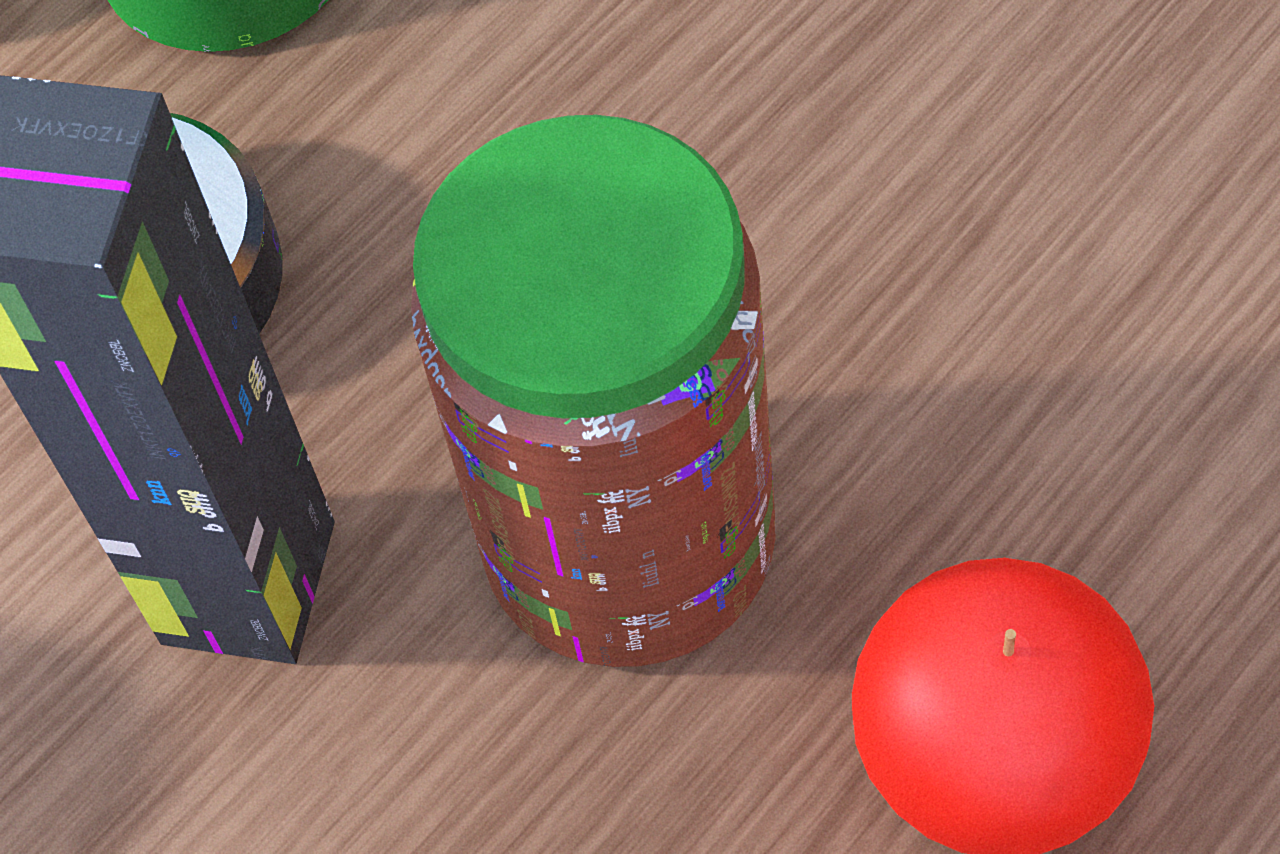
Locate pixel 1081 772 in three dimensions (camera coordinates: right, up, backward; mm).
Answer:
(104, -81, -594)

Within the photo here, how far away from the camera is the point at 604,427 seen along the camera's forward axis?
0.560 meters

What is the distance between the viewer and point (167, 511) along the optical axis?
0.609 metres

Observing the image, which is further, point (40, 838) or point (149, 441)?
point (40, 838)

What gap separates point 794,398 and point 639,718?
0.105 metres

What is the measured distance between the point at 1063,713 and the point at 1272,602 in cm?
10.7

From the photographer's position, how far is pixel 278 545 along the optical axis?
2.140ft

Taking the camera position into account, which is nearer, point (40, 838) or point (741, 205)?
point (40, 838)

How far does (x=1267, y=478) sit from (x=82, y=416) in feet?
1.050

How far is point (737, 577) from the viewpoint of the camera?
0.654 m

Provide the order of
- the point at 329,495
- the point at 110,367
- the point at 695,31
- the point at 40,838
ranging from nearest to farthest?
the point at 110,367 → the point at 40,838 → the point at 329,495 → the point at 695,31

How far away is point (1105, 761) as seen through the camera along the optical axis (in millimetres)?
597

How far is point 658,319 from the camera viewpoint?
55.3cm

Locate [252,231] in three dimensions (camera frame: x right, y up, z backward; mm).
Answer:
(-109, 55, -713)

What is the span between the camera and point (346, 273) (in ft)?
2.439

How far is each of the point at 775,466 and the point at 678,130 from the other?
0.118 metres

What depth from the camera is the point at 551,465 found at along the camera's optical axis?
1.875 feet
